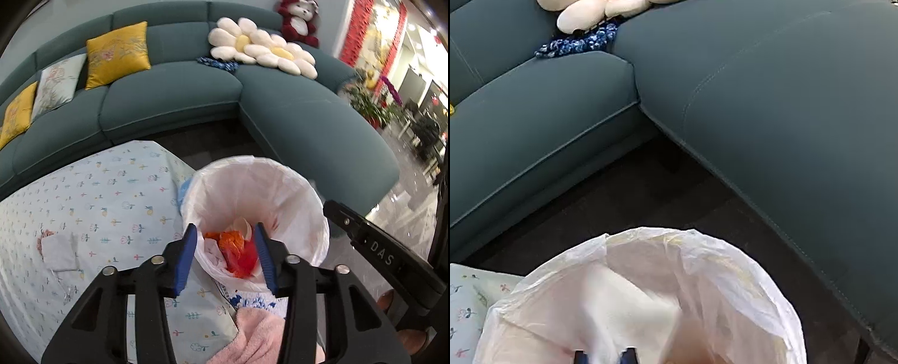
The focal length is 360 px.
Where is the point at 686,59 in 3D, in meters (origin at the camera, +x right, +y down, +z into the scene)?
(0.032, -0.244, 0.696)

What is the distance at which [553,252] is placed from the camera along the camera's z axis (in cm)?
98.0

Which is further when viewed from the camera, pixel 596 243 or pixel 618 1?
pixel 618 1

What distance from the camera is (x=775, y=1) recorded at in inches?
31.27

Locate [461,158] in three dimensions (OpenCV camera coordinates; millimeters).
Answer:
(-474, -75, 735)

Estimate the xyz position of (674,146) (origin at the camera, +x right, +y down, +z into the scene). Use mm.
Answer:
(2, -108, 1112)

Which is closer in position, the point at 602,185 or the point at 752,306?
the point at 752,306

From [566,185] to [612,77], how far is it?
288mm

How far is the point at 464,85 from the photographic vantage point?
1041 millimetres

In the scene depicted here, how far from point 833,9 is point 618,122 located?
569 millimetres

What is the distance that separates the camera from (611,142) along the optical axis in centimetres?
85.3

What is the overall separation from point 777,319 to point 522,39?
47.12 inches

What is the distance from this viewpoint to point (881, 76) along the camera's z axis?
1.598 feet

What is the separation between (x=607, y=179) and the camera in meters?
1.14

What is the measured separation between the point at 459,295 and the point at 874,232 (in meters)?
0.47

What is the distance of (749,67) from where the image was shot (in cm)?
58.7

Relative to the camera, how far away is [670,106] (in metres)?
0.69

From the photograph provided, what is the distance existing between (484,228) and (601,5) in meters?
0.81

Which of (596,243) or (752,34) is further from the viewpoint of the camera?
(752,34)

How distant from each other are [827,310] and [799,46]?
0.50m

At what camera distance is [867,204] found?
0.37 meters

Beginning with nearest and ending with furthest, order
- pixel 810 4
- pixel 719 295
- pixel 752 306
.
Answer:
1. pixel 752 306
2. pixel 719 295
3. pixel 810 4

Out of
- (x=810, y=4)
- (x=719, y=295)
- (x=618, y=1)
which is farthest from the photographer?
(x=618, y=1)
